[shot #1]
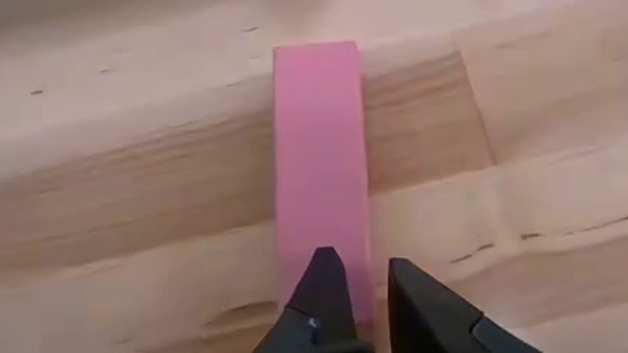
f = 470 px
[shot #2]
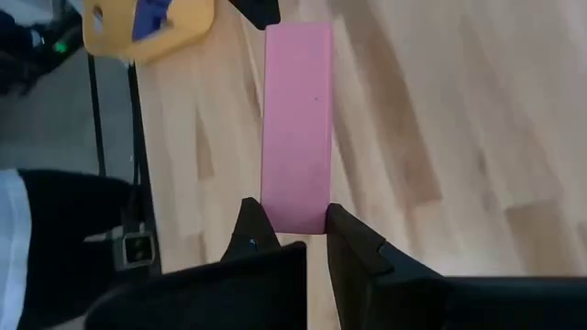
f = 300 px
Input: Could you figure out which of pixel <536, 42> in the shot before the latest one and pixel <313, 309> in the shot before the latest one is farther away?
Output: pixel <536, 42> in the shot before the latest one
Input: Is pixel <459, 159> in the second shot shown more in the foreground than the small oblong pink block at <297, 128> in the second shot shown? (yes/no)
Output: no
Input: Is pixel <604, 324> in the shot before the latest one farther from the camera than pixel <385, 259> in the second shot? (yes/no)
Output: yes
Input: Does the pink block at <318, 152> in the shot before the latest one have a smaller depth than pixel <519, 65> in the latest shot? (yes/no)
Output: yes
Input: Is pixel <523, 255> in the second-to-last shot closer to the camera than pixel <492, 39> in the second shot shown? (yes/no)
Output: yes
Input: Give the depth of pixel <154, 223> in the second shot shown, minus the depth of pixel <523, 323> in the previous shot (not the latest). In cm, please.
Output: 35 centimetres
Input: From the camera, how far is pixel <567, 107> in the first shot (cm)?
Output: 13 centimetres
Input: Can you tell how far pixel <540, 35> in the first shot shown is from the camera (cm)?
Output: 14 centimetres
